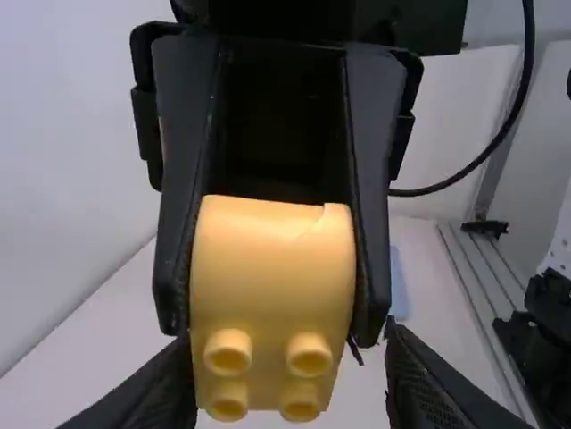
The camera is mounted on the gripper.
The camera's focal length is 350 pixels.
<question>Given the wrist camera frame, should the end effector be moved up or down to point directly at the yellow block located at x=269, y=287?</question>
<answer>up</answer>
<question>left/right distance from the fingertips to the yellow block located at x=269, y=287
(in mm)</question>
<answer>left by 5</answer>
